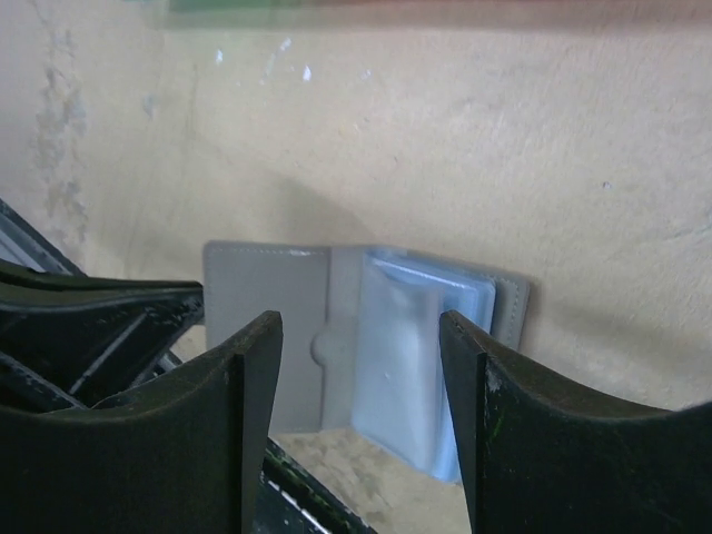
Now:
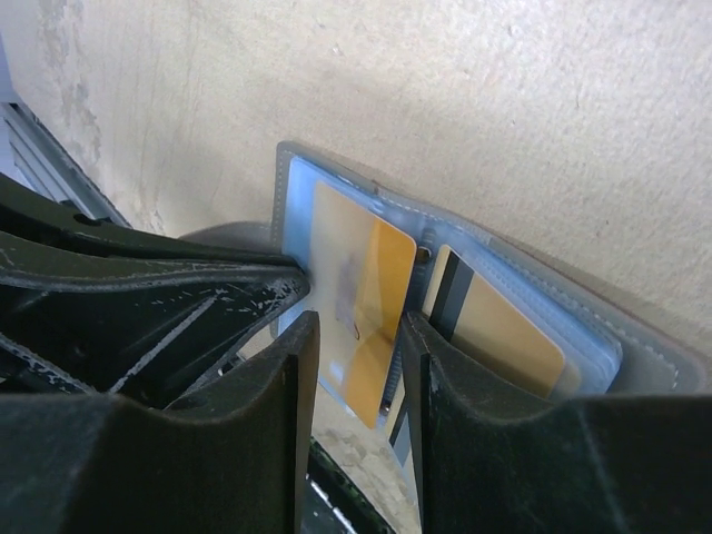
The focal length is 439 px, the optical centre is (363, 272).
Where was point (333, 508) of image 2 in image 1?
[301, 510]
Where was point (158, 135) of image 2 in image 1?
[149, 220]
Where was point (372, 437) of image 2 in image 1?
[331, 433]
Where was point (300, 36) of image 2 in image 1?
[272, 156]
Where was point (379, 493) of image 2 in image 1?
[339, 481]
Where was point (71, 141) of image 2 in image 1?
[52, 229]
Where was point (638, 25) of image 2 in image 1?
[452, 159]
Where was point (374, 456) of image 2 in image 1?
[333, 450]
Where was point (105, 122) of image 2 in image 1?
[94, 212]
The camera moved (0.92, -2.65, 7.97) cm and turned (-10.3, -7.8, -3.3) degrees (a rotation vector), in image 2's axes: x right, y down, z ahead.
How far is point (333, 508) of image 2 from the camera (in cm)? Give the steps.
In image 1: (301, 510)
Lens distortion: small
With the camera's turn undone = (301, 510) rotated by (10.3, 7.8, 3.3) degrees = (353, 412)
Disparity in y = 412 − 508 = -96 px
Pixels from centre = 412 − 272 = 140 px
Depth = (focal length × move down − pixels from centre × move ahead) ÷ disparity = (439 × (-2.65) − 140 × 7.97) ÷ (-96) = (-1163.35 − 1115.8) ÷ (-96) = -2279.15 ÷ (-96) = 23.7 cm
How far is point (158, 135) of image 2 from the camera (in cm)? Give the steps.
In image 1: (149, 220)
Lens distortion: small
With the camera's turn undone = (149, 220) rotated by (10.3, 7.8, 3.3) degrees = (218, 132)
Disparity in x = 218 − 158 = 60 px
Pixels from centre = 218 − 363 = -145 px
Depth = (focal length × move right − pixels from centre × move ahead) ÷ disparity = (439 × 0.92 − (-145) × 7.97) ÷ 60 = (403.88 − (-1155.65)) ÷ 60 = 1559.53 ÷ 60 = 26.0 cm
